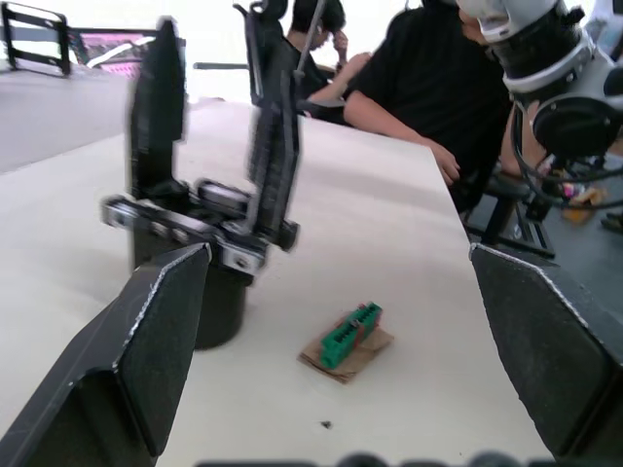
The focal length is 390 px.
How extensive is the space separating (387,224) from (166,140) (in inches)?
9.39

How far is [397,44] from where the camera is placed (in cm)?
96.4

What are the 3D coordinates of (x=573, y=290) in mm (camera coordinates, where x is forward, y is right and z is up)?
(69, 48, -11)

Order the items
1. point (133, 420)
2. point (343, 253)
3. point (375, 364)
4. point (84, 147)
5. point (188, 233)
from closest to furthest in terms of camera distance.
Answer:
point (133, 420) → point (188, 233) → point (375, 364) → point (343, 253) → point (84, 147)

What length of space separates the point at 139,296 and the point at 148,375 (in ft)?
0.046

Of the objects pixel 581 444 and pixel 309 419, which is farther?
pixel 309 419

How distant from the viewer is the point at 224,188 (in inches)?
7.63

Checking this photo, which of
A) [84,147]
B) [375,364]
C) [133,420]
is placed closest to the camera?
[133,420]

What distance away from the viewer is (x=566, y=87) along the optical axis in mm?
301

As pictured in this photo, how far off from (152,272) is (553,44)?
34.3 centimetres

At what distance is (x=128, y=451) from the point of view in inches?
2.50

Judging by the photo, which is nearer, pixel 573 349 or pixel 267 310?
pixel 573 349

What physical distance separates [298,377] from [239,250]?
0.226ft

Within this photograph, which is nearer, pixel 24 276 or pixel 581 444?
pixel 581 444

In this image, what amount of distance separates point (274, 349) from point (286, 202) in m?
0.078

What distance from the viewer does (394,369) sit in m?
0.197

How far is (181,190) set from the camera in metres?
0.187

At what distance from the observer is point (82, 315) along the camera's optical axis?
0.186 m

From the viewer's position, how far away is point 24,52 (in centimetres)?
64.9

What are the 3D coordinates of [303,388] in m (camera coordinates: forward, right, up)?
(0.175, -0.004, -0.072)

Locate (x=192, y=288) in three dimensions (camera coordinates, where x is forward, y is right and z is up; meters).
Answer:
(0.088, -0.027, -0.013)

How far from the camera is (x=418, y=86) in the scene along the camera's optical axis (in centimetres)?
96.1

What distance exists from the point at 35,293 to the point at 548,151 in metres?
0.377
